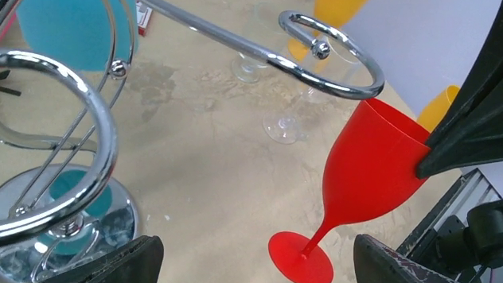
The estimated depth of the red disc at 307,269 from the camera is 0.332 m.
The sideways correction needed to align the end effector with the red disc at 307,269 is 0.040 m right.
